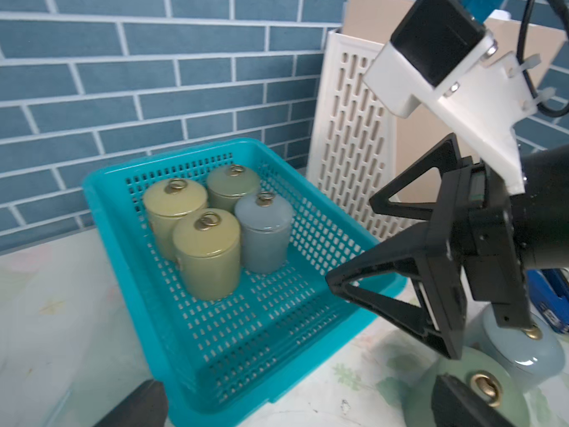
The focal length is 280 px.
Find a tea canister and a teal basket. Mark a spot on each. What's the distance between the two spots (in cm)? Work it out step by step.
Tea canister: pixel (208, 230), depth ≈ 33.2 cm
Teal basket: pixel (230, 351), depth ≈ 33.4 cm
Offset in the image plane ≈ 13.6 cm
Depth offset = 33.4 − 33.2 = 0.2 cm
Straight-line distance = √(offset in the image plane² + depth offset²) = √(13.6² + 0.2²) = 13.6 cm
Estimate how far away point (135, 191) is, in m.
0.405
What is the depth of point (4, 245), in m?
0.415
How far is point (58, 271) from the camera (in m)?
0.382
